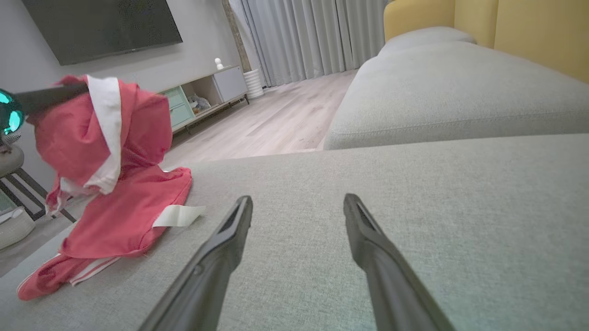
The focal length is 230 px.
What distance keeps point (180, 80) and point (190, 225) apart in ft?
8.931

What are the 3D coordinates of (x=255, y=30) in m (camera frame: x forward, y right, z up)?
(3.436, -0.603, 2.363)

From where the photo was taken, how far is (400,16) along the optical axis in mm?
2137

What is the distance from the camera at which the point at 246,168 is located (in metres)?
0.386

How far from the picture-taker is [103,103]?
26.0cm

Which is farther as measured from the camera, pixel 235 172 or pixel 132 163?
pixel 235 172

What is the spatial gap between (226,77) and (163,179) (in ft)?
8.654

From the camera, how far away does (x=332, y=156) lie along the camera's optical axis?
0.344 metres

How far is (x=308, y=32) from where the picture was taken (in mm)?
3202

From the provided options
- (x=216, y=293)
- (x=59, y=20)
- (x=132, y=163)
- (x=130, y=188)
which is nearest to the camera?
(x=216, y=293)

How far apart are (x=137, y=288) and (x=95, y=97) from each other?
0.225m

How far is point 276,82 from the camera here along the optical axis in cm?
377.4

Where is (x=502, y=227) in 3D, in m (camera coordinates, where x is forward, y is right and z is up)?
(0.160, 0.150, -0.031)

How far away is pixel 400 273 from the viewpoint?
0.064 meters

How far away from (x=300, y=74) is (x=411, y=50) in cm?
281.2

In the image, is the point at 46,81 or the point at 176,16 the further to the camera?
the point at 176,16

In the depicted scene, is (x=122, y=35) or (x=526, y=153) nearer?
(x=526, y=153)

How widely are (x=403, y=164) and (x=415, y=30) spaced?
8.431 ft

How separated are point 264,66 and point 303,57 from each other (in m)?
0.696

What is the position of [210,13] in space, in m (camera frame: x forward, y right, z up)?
(2.744, -1.049, 2.117)

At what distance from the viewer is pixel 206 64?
2732mm

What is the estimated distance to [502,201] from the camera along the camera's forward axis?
0.588 ft

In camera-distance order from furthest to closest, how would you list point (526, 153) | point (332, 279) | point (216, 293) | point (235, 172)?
point (235, 172)
point (526, 153)
point (332, 279)
point (216, 293)
